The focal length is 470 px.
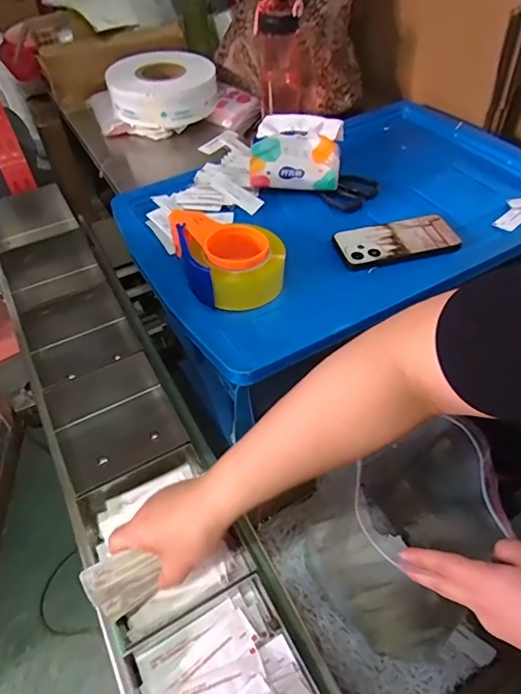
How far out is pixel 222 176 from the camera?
0.777 metres

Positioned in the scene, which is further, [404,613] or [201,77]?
[201,77]

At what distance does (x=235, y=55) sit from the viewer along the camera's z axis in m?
0.990

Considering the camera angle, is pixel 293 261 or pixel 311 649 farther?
pixel 293 261

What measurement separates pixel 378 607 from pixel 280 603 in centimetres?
20.7

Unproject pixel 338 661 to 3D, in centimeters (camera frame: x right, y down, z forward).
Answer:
(11.0, 44.3, 66.3)

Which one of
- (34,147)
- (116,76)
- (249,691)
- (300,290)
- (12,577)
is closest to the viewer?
(249,691)

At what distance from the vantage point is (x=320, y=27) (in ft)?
3.051

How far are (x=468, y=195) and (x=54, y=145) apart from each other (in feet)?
3.733

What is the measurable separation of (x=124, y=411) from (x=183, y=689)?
0.341 metres

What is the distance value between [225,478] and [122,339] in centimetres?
44.8

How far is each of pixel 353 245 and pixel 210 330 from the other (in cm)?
25.4

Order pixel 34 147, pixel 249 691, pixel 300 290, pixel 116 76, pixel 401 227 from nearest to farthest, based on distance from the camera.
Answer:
pixel 249 691 → pixel 300 290 → pixel 401 227 → pixel 116 76 → pixel 34 147

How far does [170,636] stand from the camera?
1.394 feet

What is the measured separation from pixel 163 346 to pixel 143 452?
333mm

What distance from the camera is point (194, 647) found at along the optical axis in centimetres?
41.8

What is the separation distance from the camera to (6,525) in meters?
0.833

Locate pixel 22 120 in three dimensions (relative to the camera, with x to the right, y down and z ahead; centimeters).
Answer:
(-82.5, -78.7, 163.6)

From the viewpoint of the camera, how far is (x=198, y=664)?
1.346 feet

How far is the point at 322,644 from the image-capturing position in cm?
67.7

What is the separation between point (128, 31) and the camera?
1095mm

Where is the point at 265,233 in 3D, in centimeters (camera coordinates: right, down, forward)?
(0.6, -14.8, 61.2)

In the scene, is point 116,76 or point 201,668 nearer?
point 201,668
